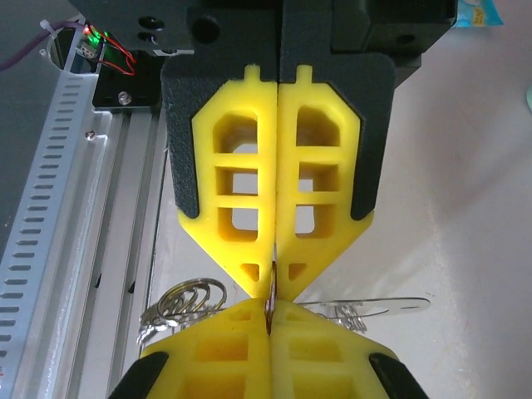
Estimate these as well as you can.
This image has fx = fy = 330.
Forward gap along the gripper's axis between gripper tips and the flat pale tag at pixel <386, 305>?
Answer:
approximately 124 millimetres
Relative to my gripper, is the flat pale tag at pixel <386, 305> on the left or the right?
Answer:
right
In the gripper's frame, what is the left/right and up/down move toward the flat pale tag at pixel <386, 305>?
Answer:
94 millimetres right, 118 millimetres down
